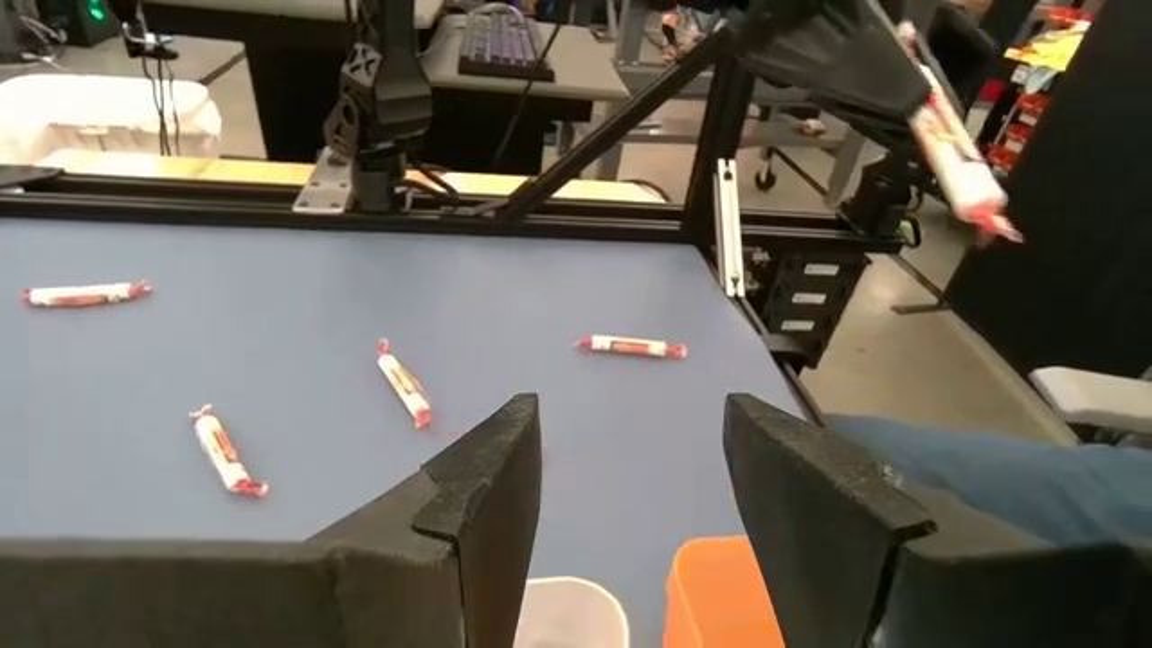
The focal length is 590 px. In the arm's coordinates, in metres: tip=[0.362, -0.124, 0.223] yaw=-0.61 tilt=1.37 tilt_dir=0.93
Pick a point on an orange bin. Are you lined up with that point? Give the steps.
Orange bin: pixel (722, 618)
Where the gripper would land if lowered vertically: below the picture
Gap right in the picture ≈ 0.094 m
Gap up in the picture ≈ 0.101 m
Picture right, in the arm's axes = (cos(yaw), sin(yaw)) = (cos(-0.61), sin(-0.61)) = (0.820, -0.573)
Picture up, in the arm's axes = (-sin(yaw), cos(yaw)) = (0.573, 0.820)
Move = gap right * picture right + gap up * picture up = 0.094 * (0.820, -0.573) + 0.101 * (0.573, 0.820) = (0.135, 0.029) m
New position = tip + move = (0.362, -0.124) + (0.135, 0.029) = (0.497, -0.095) m
Length of the move = sqrt(0.135^2 + 0.029^2) = 0.138 m
Lined up (within 0.02 m)? 0.138 >= 0.02, so no
